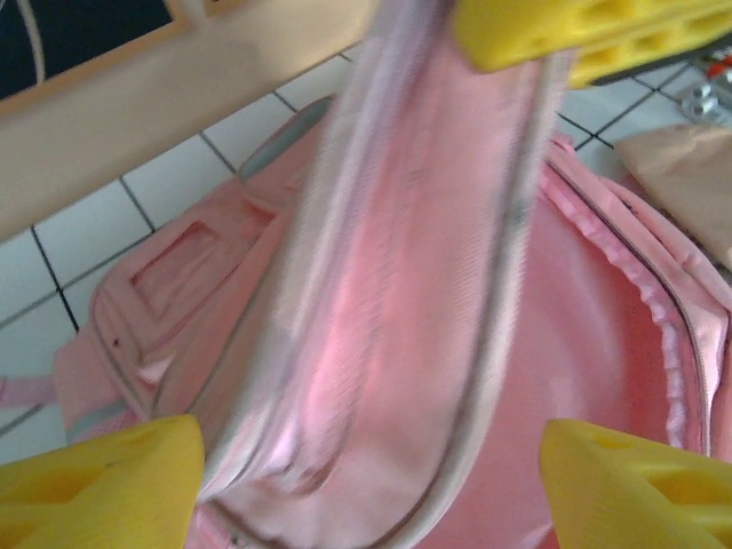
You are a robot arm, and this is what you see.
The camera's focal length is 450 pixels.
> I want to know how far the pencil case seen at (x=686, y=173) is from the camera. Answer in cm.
36.6 centimeters from the camera.
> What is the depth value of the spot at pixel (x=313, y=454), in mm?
That's 125 millimeters.
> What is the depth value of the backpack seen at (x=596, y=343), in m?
Around 0.245 meters.
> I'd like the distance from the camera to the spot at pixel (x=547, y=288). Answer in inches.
Roughly 10.6 inches.
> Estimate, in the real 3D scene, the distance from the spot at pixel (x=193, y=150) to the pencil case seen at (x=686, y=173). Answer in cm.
Somewhere around 47.3 centimeters.
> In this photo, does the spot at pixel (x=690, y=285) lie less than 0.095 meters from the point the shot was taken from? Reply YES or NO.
NO
